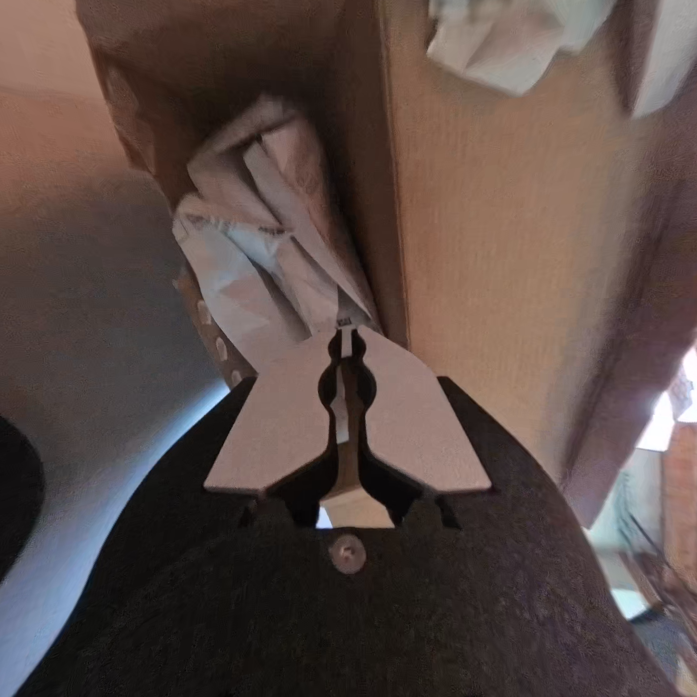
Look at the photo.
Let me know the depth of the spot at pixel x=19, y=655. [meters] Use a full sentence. The camera is separated from the spot at pixel x=19, y=655 by 0.119 m.
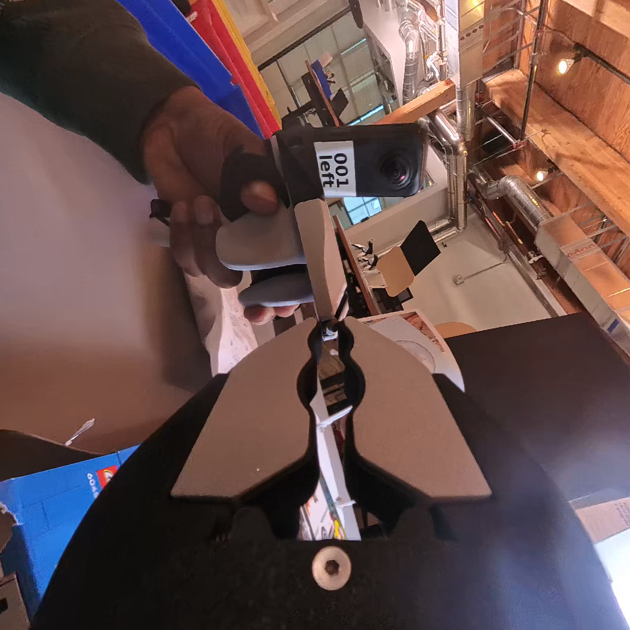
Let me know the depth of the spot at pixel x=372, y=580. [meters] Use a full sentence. The camera is separated from the spot at pixel x=372, y=580 by 0.044 m.
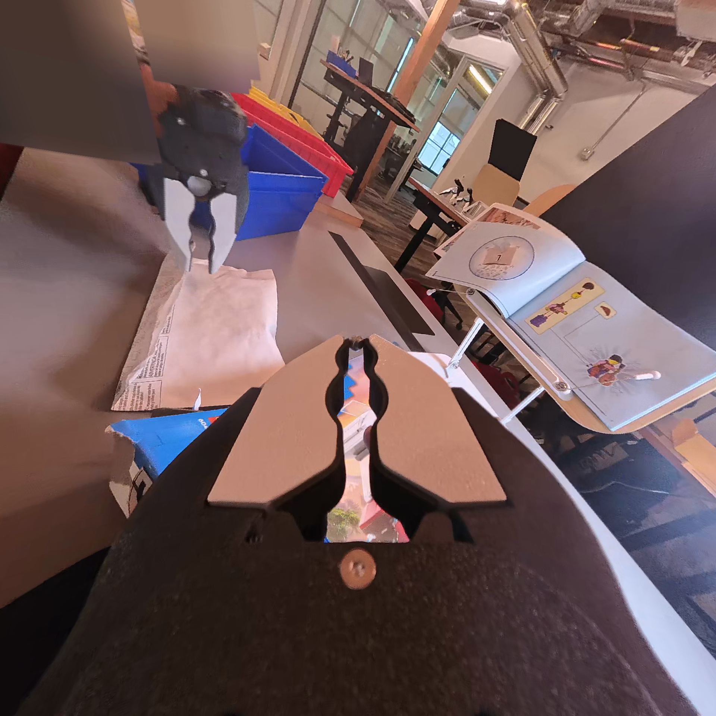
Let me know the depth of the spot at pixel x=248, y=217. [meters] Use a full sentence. The camera is separated from the spot at pixel x=248, y=217 by 0.525 m.
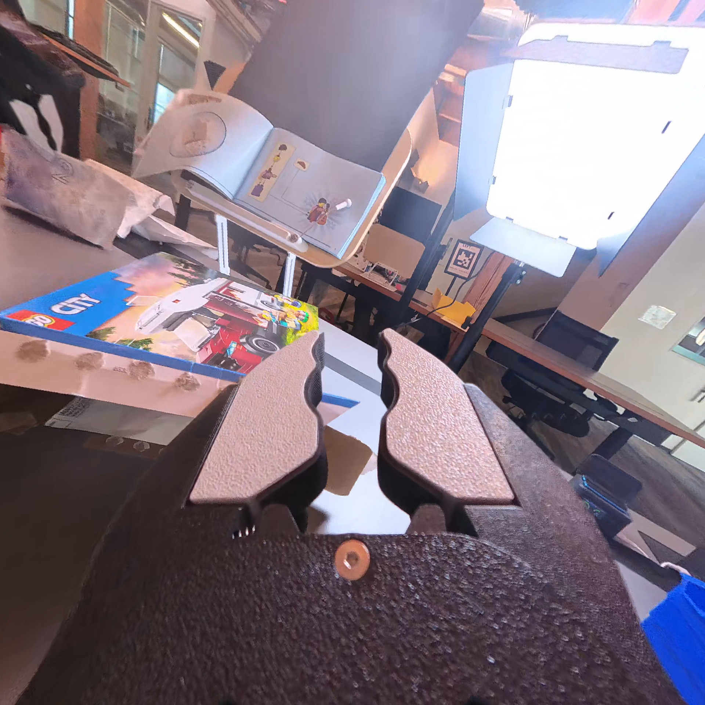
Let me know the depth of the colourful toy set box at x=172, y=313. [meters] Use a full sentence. The camera is separated from the colourful toy set box at x=172, y=313 by 0.268 m.
